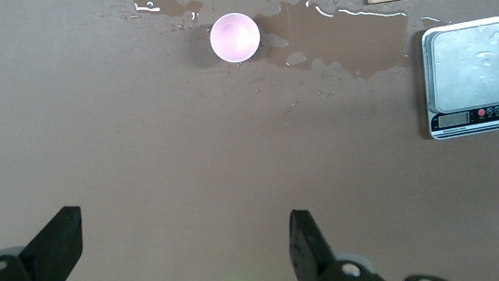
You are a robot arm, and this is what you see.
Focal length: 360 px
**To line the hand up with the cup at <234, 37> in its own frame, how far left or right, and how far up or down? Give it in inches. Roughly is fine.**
2 in to the right and 5 in up

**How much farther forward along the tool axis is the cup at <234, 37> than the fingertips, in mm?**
416 mm

